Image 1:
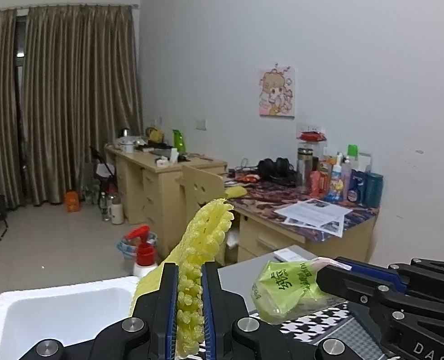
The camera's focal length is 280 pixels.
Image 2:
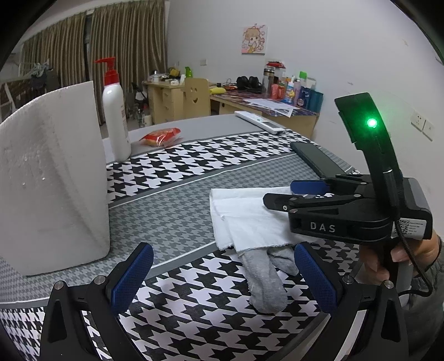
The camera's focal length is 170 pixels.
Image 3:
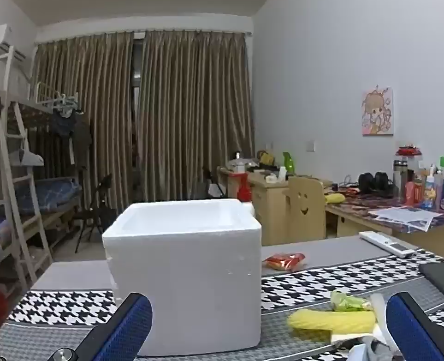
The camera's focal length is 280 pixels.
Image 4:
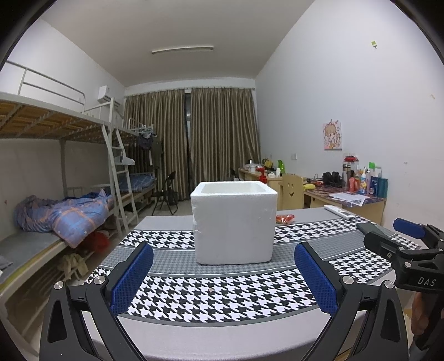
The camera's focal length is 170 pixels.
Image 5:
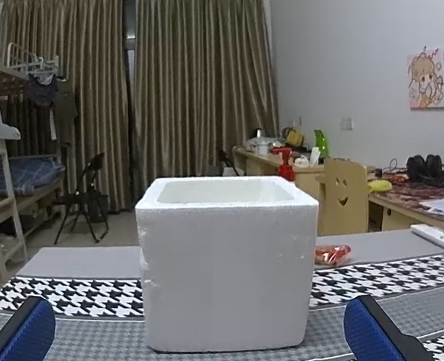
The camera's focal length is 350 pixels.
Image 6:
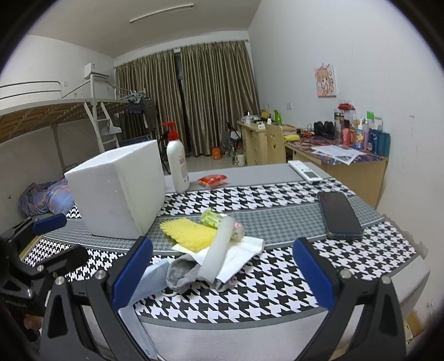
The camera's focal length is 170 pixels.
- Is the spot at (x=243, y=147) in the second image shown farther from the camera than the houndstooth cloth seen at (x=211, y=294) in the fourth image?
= Yep.
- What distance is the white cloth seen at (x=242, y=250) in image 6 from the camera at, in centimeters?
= 24
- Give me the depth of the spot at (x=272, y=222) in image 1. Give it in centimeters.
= 94
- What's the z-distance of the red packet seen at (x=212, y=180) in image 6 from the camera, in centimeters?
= 47
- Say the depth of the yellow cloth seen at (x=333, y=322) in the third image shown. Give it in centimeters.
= 30
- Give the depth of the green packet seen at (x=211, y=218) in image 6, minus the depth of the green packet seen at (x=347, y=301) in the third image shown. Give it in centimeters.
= -6
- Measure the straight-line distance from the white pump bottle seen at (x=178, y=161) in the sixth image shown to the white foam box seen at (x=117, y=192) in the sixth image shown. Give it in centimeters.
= 21
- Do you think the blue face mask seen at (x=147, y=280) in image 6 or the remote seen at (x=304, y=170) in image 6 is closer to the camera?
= blue face mask
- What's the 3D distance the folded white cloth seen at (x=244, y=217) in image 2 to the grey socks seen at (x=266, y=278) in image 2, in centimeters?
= 7
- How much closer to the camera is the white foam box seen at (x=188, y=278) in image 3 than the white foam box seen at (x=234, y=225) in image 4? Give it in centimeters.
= 5
